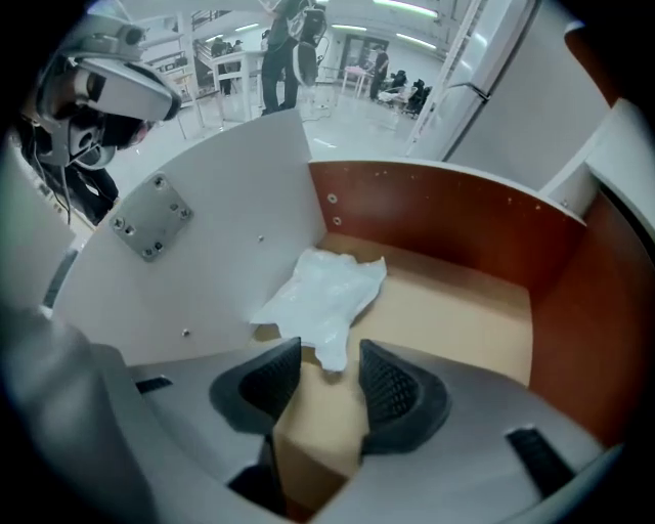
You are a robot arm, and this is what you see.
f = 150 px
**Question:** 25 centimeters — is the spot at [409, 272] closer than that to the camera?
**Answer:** yep

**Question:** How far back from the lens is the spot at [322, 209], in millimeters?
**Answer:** The depth is 187 millimeters.

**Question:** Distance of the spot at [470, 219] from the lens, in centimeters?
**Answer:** 10 centimeters from the camera.

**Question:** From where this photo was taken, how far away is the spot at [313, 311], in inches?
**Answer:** 5 inches.

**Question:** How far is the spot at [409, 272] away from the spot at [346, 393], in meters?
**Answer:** ~0.13 meters

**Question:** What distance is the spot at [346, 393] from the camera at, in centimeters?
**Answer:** It's 10 centimeters away.

